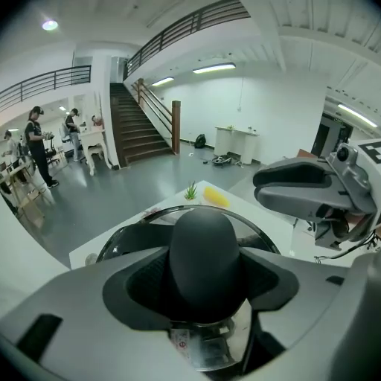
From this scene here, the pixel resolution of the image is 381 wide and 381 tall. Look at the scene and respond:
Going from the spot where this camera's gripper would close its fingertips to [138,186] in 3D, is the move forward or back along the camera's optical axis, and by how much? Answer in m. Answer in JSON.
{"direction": "forward", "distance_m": 1.477}

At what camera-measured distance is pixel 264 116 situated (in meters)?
2.04

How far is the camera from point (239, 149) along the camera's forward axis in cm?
284.6

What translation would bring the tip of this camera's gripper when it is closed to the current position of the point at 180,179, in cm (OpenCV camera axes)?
(-17.8, -22.4, 165.6)

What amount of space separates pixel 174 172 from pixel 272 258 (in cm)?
197.2

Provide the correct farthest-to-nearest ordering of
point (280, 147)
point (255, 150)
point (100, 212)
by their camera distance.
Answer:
point (255, 150) → point (280, 147) → point (100, 212)

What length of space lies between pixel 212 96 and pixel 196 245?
12.620 feet

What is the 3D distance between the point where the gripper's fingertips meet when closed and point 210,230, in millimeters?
18

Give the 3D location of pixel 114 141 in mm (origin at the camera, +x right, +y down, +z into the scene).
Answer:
(-1364, -872, 1733)

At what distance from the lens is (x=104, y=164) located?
2.25m

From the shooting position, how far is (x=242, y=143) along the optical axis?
8.843ft

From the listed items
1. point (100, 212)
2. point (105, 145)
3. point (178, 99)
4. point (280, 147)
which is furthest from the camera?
point (178, 99)

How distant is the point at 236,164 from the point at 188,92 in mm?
3113

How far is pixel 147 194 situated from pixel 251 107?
2.98m

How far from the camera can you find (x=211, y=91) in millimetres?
2637

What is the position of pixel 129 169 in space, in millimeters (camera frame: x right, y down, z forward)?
(-1180, -405, 2030)

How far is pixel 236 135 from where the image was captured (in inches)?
107.58

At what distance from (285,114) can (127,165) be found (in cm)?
354.7

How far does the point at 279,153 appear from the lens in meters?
2.11

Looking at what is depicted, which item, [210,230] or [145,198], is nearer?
[210,230]

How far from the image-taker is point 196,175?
6.269 ft

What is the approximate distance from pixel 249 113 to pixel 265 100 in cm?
52.8

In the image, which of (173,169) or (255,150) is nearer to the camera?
(173,169)

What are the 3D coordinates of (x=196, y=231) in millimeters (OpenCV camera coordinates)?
(5, 39, 102)

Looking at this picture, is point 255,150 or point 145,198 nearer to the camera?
point 145,198

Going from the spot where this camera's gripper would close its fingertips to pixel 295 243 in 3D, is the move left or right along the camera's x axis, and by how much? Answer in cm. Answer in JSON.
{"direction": "right", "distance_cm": 136.6}

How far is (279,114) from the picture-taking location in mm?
1770
